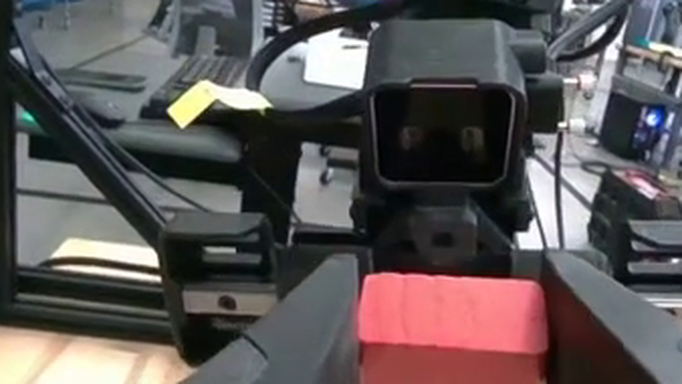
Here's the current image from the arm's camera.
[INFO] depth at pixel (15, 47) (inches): 19.7
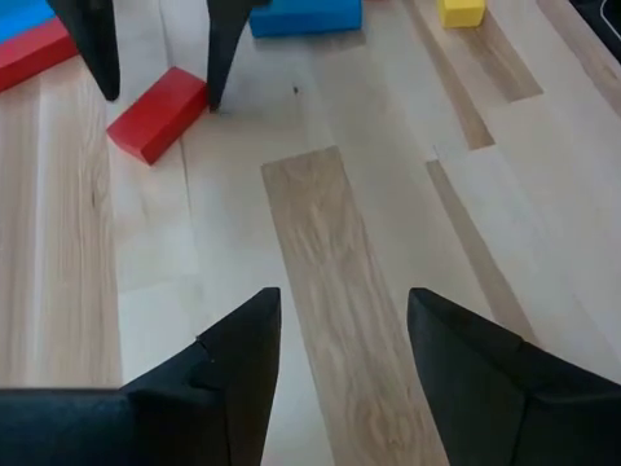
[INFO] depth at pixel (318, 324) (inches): 7.9
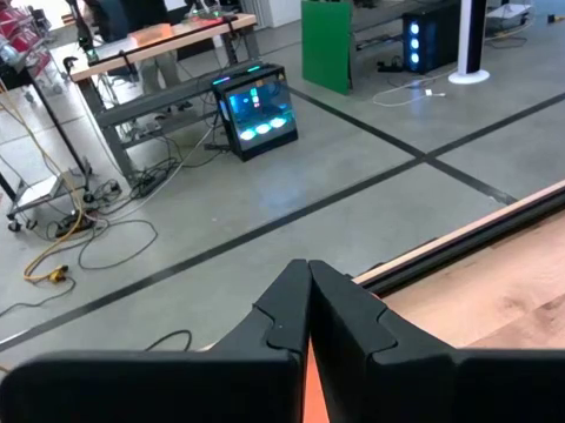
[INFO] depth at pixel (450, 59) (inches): 132.0
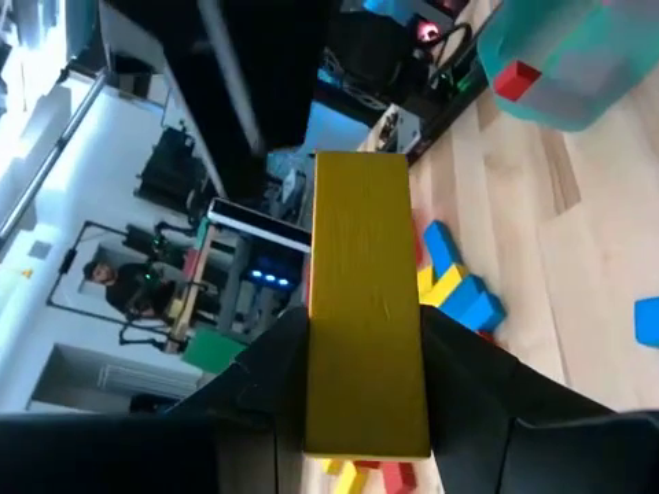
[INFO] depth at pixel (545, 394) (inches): 2.5
